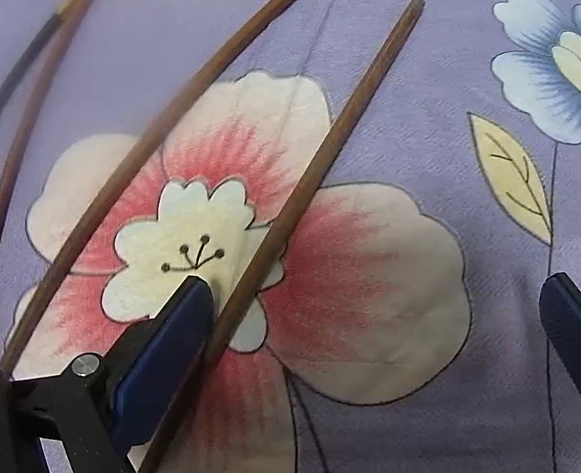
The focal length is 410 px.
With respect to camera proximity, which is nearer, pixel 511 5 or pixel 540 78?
pixel 540 78

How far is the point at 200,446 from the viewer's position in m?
0.111

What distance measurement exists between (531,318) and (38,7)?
0.309 meters

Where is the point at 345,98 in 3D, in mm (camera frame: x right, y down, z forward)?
(21, -55, 155)

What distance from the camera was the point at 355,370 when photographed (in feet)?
0.383

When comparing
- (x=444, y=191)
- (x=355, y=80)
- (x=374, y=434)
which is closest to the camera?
(x=374, y=434)

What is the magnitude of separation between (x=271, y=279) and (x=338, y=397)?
0.136ft

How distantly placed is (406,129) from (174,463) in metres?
0.143

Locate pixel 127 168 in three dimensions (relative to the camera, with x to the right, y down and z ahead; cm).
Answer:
(-6.3, -2.3, 14.7)

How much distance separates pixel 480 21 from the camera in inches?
6.70

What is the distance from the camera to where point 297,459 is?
0.108 metres

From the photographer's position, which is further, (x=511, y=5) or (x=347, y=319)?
(x=511, y=5)

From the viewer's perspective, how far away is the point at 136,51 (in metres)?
0.173

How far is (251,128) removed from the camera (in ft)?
0.497

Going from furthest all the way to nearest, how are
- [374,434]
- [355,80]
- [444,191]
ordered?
[355,80] → [444,191] → [374,434]

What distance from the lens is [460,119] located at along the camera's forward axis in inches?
5.82

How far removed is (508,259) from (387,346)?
0.051 metres

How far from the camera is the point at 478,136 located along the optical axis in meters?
0.145

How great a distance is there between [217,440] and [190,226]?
0.229 feet

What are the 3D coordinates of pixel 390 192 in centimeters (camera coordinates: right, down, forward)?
(3.4, -1.5, 13.8)

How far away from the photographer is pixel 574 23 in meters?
0.169

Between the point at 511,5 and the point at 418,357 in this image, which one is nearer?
the point at 418,357

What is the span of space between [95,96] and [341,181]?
0.118 m
